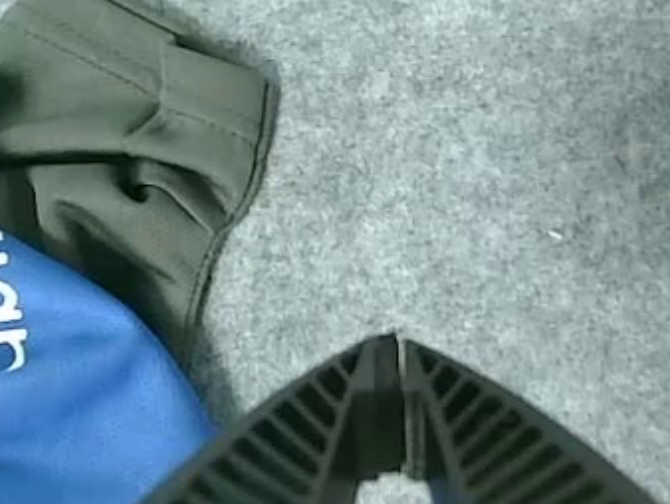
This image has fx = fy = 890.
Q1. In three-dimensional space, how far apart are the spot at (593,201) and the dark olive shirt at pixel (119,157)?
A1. Approximately 4.6 inches

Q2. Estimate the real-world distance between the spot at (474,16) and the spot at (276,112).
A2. Approximately 2.2 inches

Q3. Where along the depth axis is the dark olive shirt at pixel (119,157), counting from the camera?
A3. Approximately 9.0 inches

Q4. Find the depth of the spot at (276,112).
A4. Approximately 9.3 inches

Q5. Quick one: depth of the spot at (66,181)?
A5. Approximately 9.0 inches

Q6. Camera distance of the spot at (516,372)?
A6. Approximately 8.6 inches

